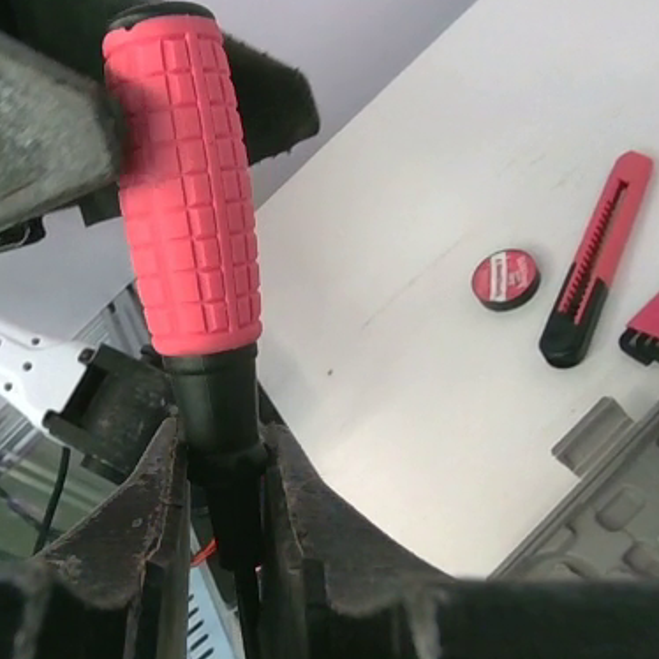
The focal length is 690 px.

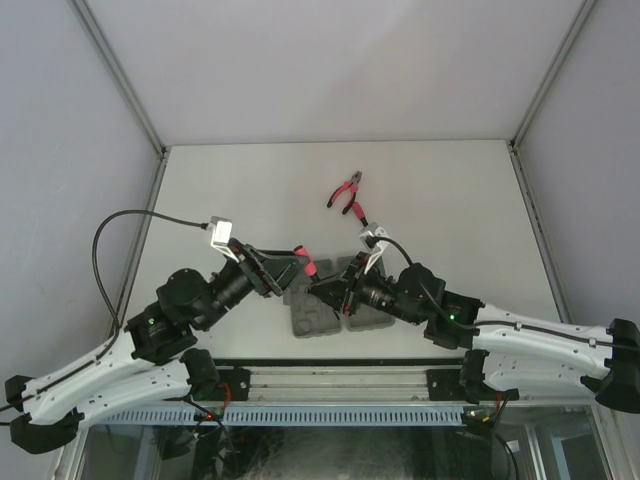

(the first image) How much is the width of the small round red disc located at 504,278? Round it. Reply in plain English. The breadth of the small round red disc located at 504,278 is about 4 cm.
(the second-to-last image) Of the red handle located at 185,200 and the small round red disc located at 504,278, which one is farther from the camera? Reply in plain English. Between the small round red disc located at 504,278 and the red handle located at 185,200, the greater distance from the camera belongs to the small round red disc.
